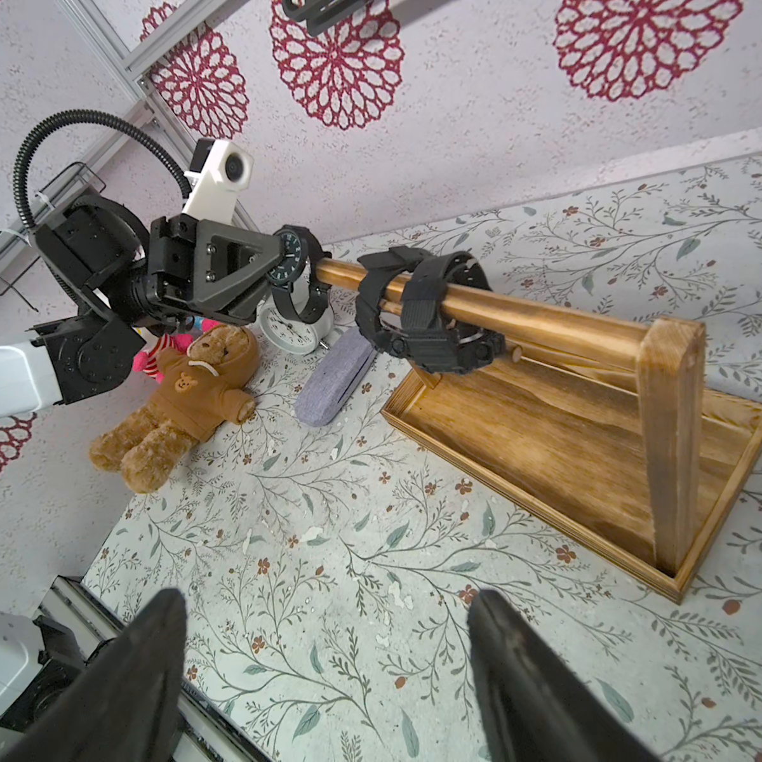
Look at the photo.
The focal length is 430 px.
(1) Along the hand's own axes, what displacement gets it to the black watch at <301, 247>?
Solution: left 0.023 m / up 0.025 m / forward 0.261 m
